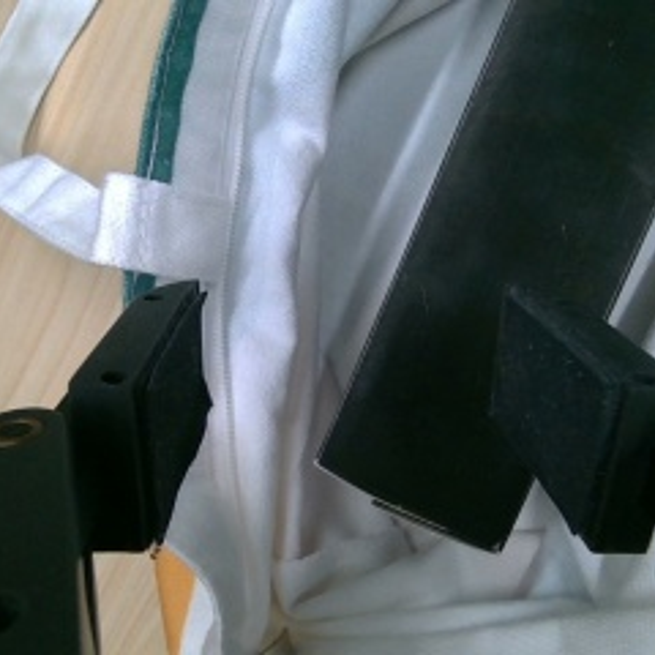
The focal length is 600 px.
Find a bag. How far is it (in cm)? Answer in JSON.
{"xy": [296, 143], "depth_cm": 17.3}
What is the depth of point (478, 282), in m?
0.139
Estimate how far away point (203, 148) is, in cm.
15.9
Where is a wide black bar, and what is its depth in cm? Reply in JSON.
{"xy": [599, 75], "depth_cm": 13.3}
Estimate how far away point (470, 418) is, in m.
0.139
